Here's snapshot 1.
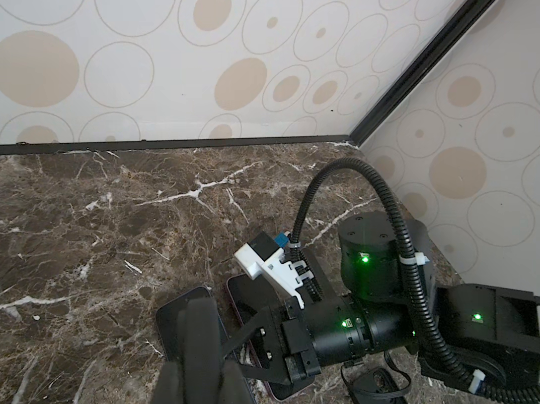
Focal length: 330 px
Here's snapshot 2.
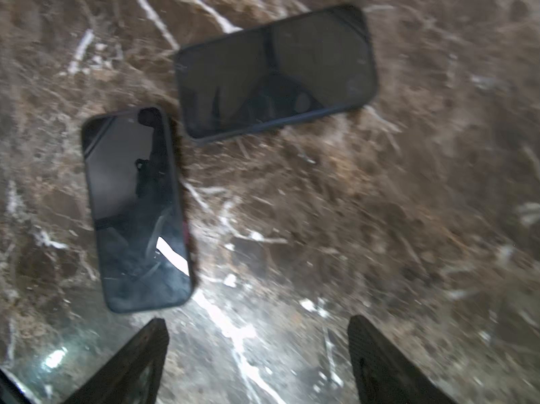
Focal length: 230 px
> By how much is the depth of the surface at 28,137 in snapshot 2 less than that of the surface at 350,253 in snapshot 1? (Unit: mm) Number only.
146
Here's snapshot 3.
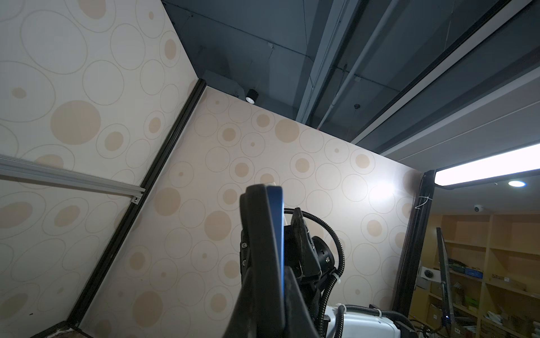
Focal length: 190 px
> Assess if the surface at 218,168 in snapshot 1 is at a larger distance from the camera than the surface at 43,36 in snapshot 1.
yes
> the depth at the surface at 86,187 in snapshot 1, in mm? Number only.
423
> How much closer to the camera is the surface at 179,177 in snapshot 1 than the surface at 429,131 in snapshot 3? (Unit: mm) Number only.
1673
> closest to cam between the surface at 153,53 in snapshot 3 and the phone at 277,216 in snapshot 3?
phone at 277,216 in snapshot 3
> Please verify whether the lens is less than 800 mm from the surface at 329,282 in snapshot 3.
yes
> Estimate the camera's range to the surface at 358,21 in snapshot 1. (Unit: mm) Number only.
627
